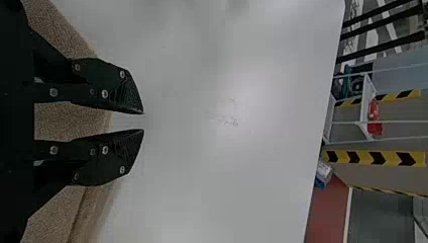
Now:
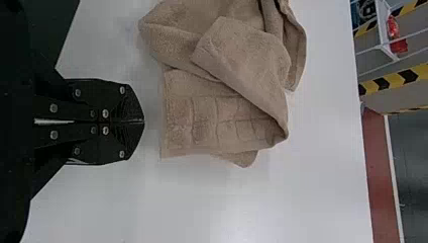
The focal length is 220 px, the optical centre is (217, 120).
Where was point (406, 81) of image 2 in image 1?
[374, 162]
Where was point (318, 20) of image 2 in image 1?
[295, 84]
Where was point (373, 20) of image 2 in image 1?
[359, 97]
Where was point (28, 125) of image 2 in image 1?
on the gripper
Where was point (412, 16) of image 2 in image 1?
[391, 105]
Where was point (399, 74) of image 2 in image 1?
[370, 153]
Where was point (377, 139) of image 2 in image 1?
[337, 208]
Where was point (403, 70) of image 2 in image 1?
[374, 151]
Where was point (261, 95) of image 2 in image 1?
moved
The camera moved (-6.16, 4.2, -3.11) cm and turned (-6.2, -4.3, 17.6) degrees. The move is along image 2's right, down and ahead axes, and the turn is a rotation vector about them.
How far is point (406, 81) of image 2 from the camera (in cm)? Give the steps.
In image 1: (374, 162)
Lens distortion: small
With the camera's turn undone = (374, 162) rotated by (6.2, 4.3, -17.6) degrees = (402, 85)
Disparity in x = 402 − 406 = -4 px, too small to triangulate
Depth ≈ 184.6 cm
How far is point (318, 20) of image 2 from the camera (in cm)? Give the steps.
In image 1: (295, 84)
Lens distortion: small
With the camera's turn undone = (295, 84) rotated by (6.2, 4.3, -17.6) degrees = (297, 32)
Disparity in x = 297 − 318 = -21 px
Pixels from centre = 297 − 217 = 80 px
Depth = (focal length × move right − pixels from centre × move ahead) / disparity = (220 × (-6.16) − 80 × (-3.11)) / (-21) = (-1355.2 − (-248.8)) / (-21) = -1106.4 / (-21) = 52.7 cm
